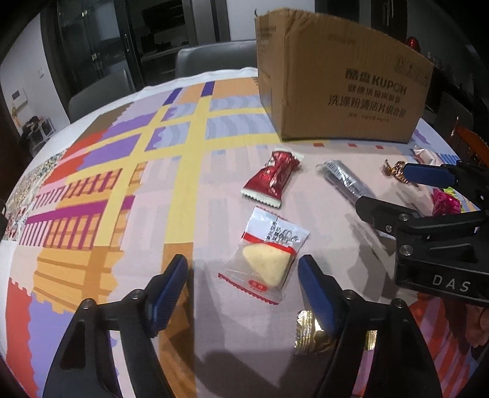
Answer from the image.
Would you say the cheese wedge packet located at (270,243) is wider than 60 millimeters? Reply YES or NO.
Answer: NO
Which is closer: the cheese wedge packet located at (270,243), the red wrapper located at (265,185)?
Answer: the cheese wedge packet
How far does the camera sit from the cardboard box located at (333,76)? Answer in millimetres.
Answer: 138 millimeters
